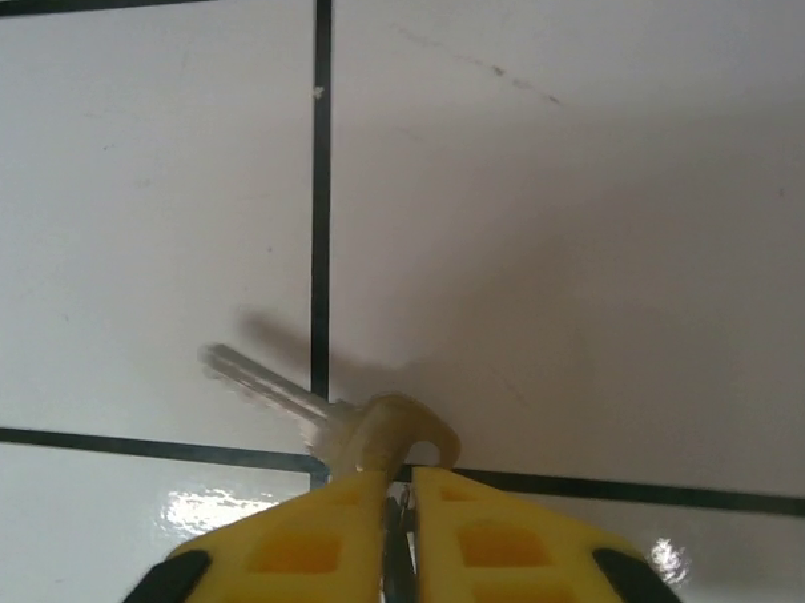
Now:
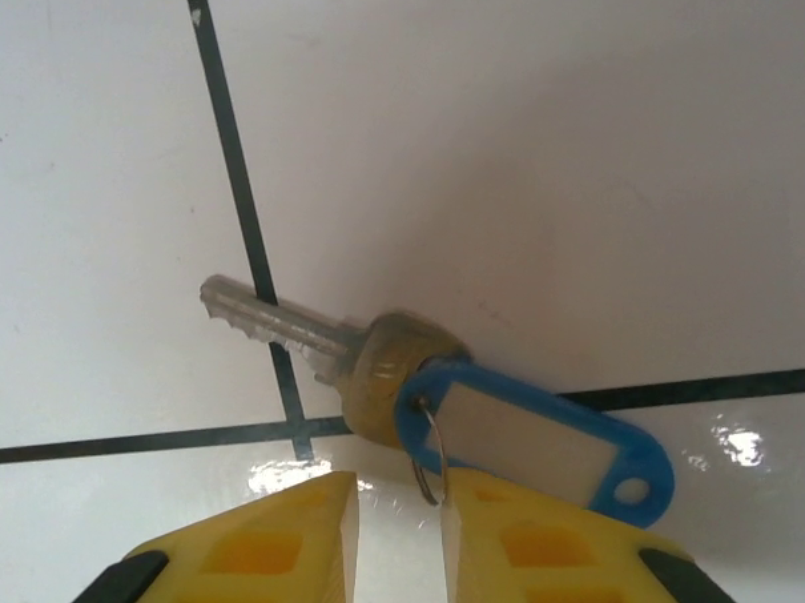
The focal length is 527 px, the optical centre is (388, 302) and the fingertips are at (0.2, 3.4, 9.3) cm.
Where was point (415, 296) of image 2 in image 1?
[451, 367]
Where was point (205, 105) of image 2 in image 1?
[305, 165]
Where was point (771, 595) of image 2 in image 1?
out of view
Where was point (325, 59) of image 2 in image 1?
[422, 154]
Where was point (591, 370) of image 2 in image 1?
[580, 461]
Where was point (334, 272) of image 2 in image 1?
[386, 332]
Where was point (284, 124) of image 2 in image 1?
[372, 197]
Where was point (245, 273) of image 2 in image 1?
[304, 316]
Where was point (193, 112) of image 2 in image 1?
[293, 167]
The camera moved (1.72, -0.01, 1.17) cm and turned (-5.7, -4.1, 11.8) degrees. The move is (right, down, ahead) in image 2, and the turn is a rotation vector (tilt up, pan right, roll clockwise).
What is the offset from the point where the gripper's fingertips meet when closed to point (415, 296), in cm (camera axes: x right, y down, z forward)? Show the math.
In image 1: (451, 367)
Lens distortion: small
With the camera's turn undone = (451, 367) rotated by (5.7, 4.1, -11.8) degrees = (496, 297)
Shift in x = 496 - 415 = 81 px
Pixels from centre = 496 - 388 = 108 px
Depth = (focal length * move right - pixels from centre * move ahead) / shift = (527 * 1.72 - 108 * 1.17) / 81 = (906.44 - 126.36) / 81 = 780.08 / 81 = 9.6 cm
Right of the camera = (x - centre x) * depth / focal length = (415 - 388) * 9.6 / 527 = 0.5 cm
Down from the camera = (y - centre y) * depth / focal length = (296 - 302) * 9.6 / 527 = -0.1 cm
Offset = (right, down, depth) - fingertips = (0.5, -0.1, 9.6) - (0.2, 3.4, 9.3) = (0.3, -3.5, 0.3) cm
Between the fingers? no
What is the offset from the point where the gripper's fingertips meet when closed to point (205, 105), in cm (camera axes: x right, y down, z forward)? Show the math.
In image 1: (305, 165)
Lens distortion: small
With the camera's turn undone = (305, 165) rotated by (5.7, 4.1, -11.8) degrees = (309, 126)
Shift in x = 309 - 205 = 104 px
Pixels from centre = 309 - 388 = -79 px
Depth = (focal length * move right - pixels from centre * move ahead) / shift = (527 * 1.72 - (-79) * 1.17) / 104 = (906.44 - (-92.43)) / 104 = 998.87 / 104 = 9.6 cm
Right of the camera = (x - centre x) * depth / focal length = (205 - 388) * 9.6 / 527 = -3.3 cm
Down from the camera = (y - centre y) * depth / focal length = (105 - 302) * 9.6 / 527 = -3.6 cm
Offset = (right, down, depth) - fingertips = (-3.3, -3.6, 9.6) - (0.2, 3.4, 9.3) = (-3.5, -7.0, 0.3) cm
Between the fingers? no
